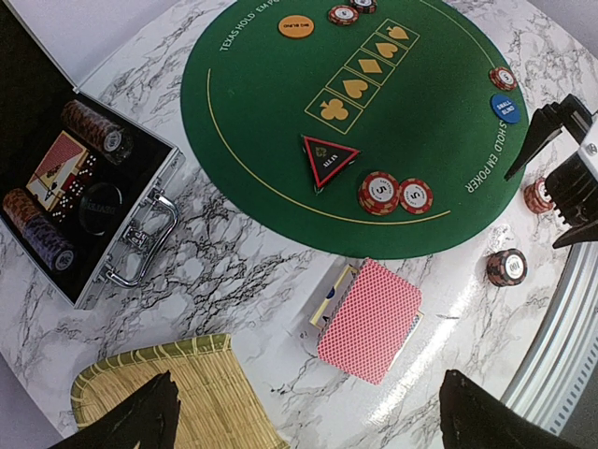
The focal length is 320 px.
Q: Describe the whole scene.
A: A green Texas Hold'em mat lies on a white marble-patterned table, with poker chips and a black triangular marker on it. An open case holding chips and other poker supplies sits to the left, and a red-backed deck of cards lies below the mat. Part of a woven mat is at the bottom left, and dark gripper parts show at the edges.
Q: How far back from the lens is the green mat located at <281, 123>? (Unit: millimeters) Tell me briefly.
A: The depth is 342 mm.
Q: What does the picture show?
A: It shows a poker set laid out on a marble-patterned table, seen from above by a gripper's camera.
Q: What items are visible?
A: A green poker mat, poker chips, a red-backed deck of cards, an open case of poker supplies, a black triangular marker and a woven mat are in view.
